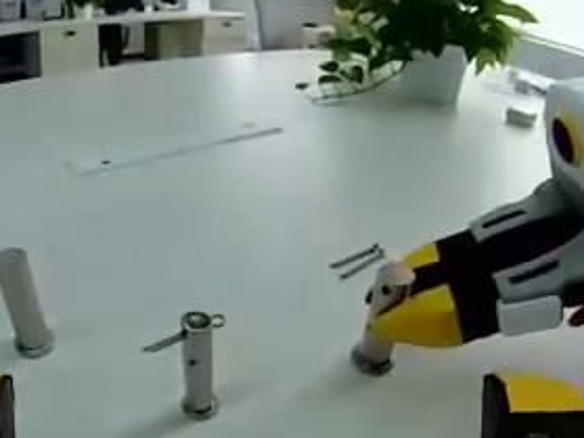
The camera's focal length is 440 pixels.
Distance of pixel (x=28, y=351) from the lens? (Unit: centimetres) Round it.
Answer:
22 cm
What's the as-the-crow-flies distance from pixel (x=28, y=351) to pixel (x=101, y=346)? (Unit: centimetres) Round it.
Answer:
4 cm
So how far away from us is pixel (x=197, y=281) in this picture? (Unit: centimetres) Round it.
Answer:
30 cm
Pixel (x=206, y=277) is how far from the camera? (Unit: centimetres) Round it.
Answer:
31 cm
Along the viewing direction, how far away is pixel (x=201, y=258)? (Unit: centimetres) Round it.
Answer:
33 cm
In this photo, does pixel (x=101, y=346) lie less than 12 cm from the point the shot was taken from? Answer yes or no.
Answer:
No
